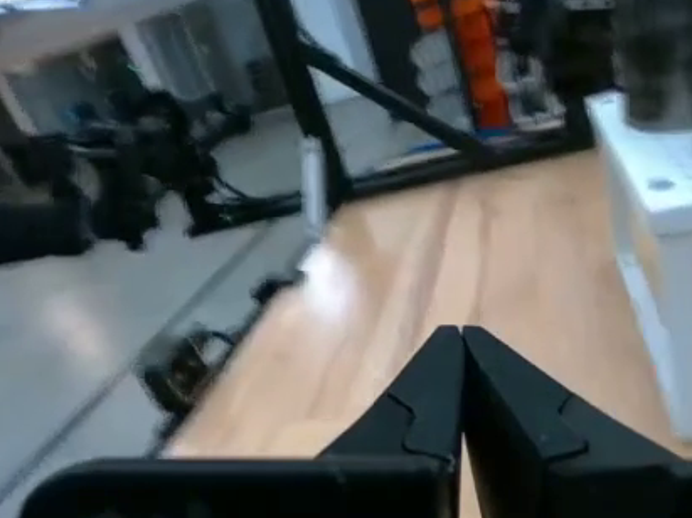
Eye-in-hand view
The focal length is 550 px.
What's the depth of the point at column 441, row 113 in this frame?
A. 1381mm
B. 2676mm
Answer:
B.
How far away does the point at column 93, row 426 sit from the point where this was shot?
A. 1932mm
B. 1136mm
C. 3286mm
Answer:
A.
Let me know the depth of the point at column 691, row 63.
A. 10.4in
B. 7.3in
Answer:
A.
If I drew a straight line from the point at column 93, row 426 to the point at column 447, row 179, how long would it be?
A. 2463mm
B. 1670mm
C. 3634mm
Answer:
B.
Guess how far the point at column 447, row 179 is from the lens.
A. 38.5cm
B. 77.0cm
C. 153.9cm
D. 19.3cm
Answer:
B.
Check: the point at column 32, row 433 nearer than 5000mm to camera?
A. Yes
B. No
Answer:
A.
